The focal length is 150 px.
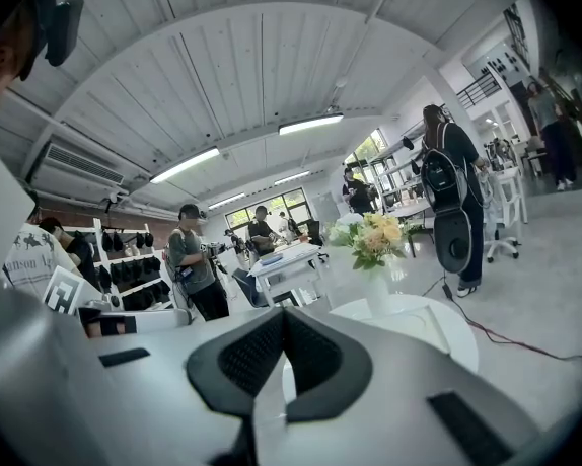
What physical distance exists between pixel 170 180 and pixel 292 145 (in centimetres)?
289.6

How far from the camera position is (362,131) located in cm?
343.6

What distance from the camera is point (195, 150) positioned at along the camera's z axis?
2187 millimetres

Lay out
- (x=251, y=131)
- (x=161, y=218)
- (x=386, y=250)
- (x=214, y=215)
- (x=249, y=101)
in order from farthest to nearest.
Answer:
1. (x=214, y=215)
2. (x=161, y=218)
3. (x=251, y=131)
4. (x=249, y=101)
5. (x=386, y=250)

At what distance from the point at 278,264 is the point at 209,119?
7.326 ft

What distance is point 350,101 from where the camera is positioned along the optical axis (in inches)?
91.20

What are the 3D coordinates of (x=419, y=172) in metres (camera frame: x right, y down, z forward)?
(2.232, -1.040, 2.103)

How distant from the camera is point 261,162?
3.675 meters

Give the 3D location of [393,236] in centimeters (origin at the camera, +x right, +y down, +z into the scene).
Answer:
(22.1, 0.8, 29.4)

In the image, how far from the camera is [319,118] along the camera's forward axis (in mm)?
2136

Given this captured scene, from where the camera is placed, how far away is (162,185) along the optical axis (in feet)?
8.608

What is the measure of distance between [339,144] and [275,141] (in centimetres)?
223.8

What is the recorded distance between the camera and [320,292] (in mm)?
2056

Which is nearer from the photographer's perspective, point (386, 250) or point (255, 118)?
point (386, 250)

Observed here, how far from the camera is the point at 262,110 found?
1.984 m

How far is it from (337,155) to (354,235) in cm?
486.8

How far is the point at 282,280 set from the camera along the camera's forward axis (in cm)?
145.5

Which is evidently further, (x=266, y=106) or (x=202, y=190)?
(x=202, y=190)

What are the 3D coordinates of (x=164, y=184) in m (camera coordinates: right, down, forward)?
(-2.729, -1.052, 2.625)

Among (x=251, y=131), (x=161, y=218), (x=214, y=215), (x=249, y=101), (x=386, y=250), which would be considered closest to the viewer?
(x=386, y=250)

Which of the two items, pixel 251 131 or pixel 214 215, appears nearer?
pixel 251 131

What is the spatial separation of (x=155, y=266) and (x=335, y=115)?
3.956 meters

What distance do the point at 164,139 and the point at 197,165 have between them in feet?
3.304
